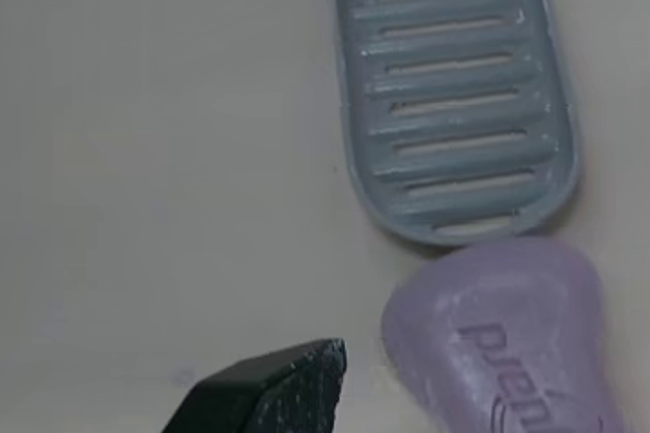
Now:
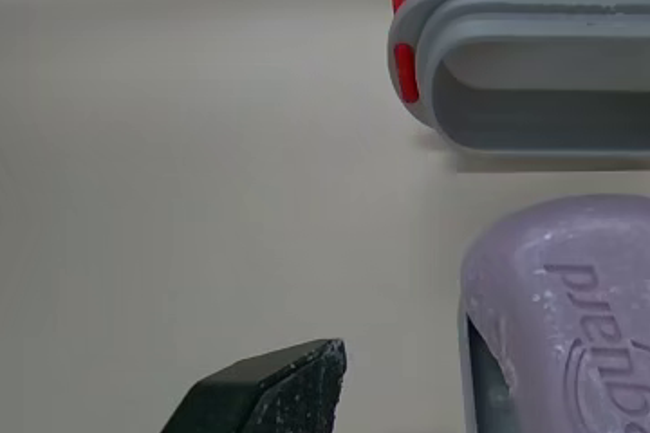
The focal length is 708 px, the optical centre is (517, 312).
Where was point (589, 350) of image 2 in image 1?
moved
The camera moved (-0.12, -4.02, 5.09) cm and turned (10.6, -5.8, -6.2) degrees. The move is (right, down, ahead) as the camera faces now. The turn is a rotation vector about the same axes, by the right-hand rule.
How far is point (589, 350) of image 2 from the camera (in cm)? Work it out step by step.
In image 1: it moved, so can't triangulate
Estimated depth ≈ 11.6 cm
